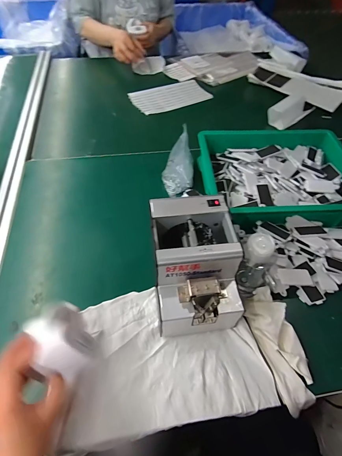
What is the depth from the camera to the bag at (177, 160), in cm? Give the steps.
Opposite edges: (183, 125), (183, 192)
Actual span parallel to the image plane: about 16.0 cm
Apparent span = 192 - 125 = 67 px
Focal length: about 280 px
Depth = focal length * actual span / apparent span = 280 * 16.0 / 67 = 66.9 cm
